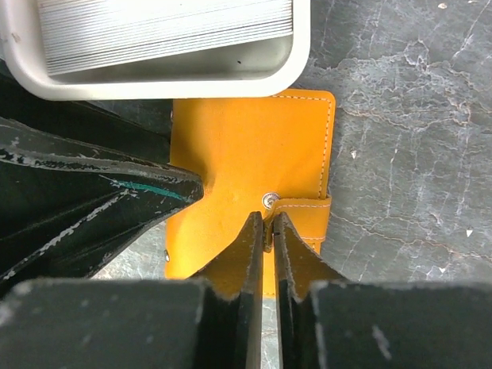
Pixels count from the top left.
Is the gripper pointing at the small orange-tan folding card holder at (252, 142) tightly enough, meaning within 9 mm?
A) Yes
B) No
B

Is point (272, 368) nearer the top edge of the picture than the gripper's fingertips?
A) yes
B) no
B

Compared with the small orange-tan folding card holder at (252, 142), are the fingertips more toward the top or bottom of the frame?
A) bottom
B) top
A

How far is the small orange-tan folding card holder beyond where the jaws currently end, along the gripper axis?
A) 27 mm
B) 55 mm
A

